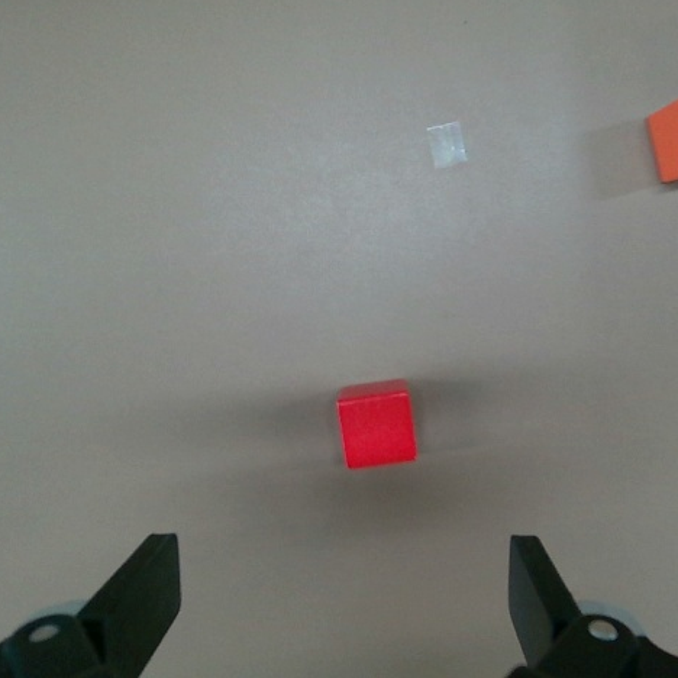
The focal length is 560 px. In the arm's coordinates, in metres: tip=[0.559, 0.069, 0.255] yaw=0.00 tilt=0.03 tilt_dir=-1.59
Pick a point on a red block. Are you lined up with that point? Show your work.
Red block: at (374, 410)
Where the gripper would land: (366, 389)
Offset right in the picture ≈ 0.005 m
Offset up in the picture ≈ -0.012 m
Picture right, in the arm's axes = (cos(yaw), sin(yaw)) = (cos(0.00), sin(0.00)) = (1.000, 0.000)
Picture up, in the arm's axes = (-sin(yaw), cos(yaw)) = (0.000, 1.000)
Move = offset right · picture right + offset up · picture up = 0.005 · (1.000, 0.000) + (-0.012) · (0.000, 1.000) = (0.005, -0.012) m
Target = tip + move = (0.559, 0.069) + (0.005, -0.012) = (0.564, 0.057) m
Distance to move = √(0.005² + (-0.012)²) = 0.013 m
Lined up (within 0.02 m)? 0.013 < 0.02, so yes
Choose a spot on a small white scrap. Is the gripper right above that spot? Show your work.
Small white scrap: at (445, 138)
Where the gripper would land: (366, 389)
Offset right in the picture ≈ 0.059 m
Offset up in the picture ≈ 0.174 m
Picture right, in the arm's axes = (cos(yaw), sin(yaw)) = (cos(0.00), sin(0.00)) = (1.000, 0.000)
Picture up, in the arm's axes = (-sin(yaw), cos(yaw)) = (0.000, 1.000)
Move = offset right · picture right + offset up · picture up = 0.059 · (1.000, 0.000) + 0.174 · (0.000, 1.000) = (0.059, 0.174) m
Target = tip + move = (0.559, 0.069) + (0.059, 0.174) = (0.618, 0.243) m
Distance to move = √(0.059² + 0.174²) = 0.184 m
Lined up (within 0.02 m)? 0.184 ≥ 0.02, so no
